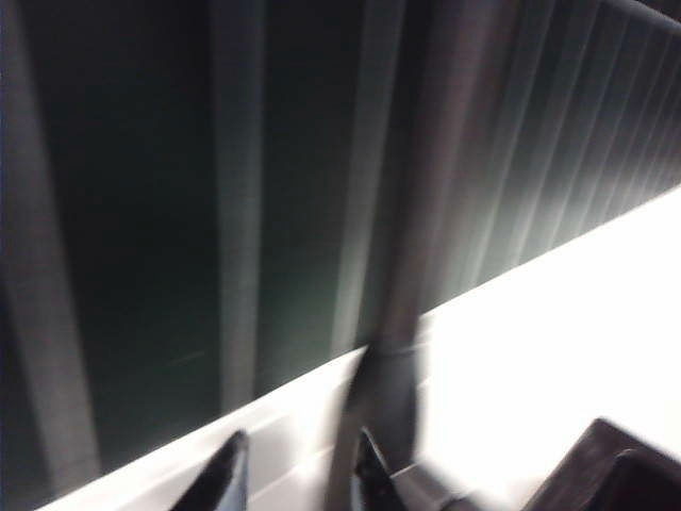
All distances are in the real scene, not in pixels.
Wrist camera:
1. Please estimate how far point x=524, y=426 lies from point x=65, y=329. Answer in a sentence.
The distance is about 31.6 cm.
2. Estimate depth: point x=151, y=455. Tell me briefly.
Looks like 21.9 cm.
3. Which is the more faraway one, point x=65, y=329 or point x=322, y=257? Answer in a sentence.
It would be point x=322, y=257.
4. Does point x=524, y=426 appear deeper in the image than point x=275, y=257?
yes
5. How much distance separates the camera from point x=194, y=157? Tell me briefly.
Maybe 17.3 cm.
